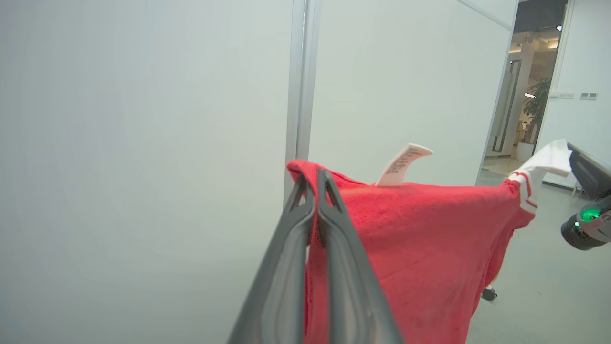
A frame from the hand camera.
Along the viewing direction, how far away is the pale panel wall at pixel [143, 143] in cm?

44 cm

Depth-wise, which is further back, the spot at pixel [197, 212] or the spot at pixel [78, 105]?

The spot at pixel [197, 212]

I want to know how far the spot at pixel [142, 133] is from the camera. Answer in cm.

43 cm

Need to know if the spot at pixel [143, 306] is further from the camera than the spot at pixel [88, 64].

Yes

How far from the camera would you say the spot at pixel [103, 73] is in cm?

38 cm

Work out how far the spot at pixel [293, 27] is from the camera's viewpoint. Answer in cm.

52 cm

